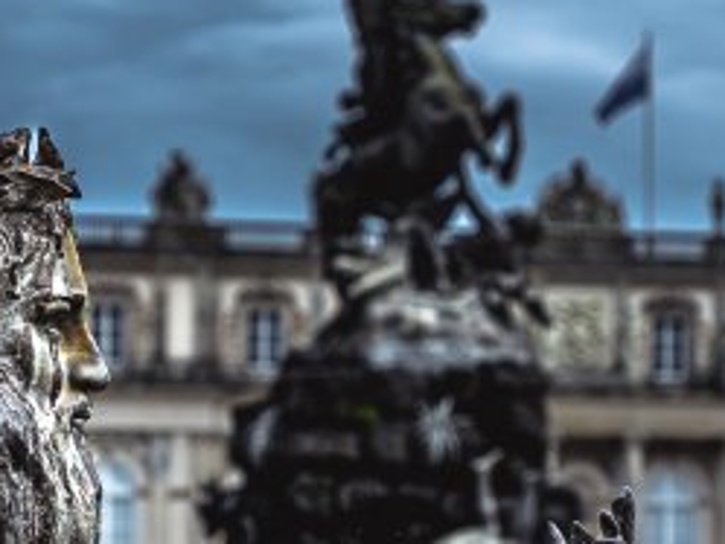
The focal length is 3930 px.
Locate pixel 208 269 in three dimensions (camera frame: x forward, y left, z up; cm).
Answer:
(7836, 308, 6)

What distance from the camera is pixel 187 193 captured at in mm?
79057

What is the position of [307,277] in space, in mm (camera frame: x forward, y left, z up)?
(78247, 1101, -116)

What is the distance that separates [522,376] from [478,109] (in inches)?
102

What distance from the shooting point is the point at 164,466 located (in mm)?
78490

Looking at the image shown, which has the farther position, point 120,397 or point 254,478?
point 120,397

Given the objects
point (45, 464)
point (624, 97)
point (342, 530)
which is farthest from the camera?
point (624, 97)

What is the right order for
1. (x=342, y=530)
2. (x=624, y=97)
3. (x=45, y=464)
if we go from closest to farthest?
(x=45, y=464) < (x=342, y=530) < (x=624, y=97)

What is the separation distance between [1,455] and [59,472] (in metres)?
0.06

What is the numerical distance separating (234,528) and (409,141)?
3369 millimetres

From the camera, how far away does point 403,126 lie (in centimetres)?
2883

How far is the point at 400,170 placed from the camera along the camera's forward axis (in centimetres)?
2867

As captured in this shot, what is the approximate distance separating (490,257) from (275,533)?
112 inches

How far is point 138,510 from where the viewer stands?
7841 centimetres

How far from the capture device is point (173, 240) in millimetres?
78168

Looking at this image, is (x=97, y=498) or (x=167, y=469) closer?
(x=97, y=498)

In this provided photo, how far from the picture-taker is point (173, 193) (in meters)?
79.0

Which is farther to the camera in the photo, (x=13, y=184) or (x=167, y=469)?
(x=167, y=469)

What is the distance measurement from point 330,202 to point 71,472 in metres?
25.6

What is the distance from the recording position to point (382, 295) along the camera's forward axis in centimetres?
2755

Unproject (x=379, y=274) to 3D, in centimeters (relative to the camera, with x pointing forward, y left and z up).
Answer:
(2763, -12, -2)

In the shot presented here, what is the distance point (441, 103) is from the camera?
28.7 meters

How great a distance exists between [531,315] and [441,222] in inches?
41.7
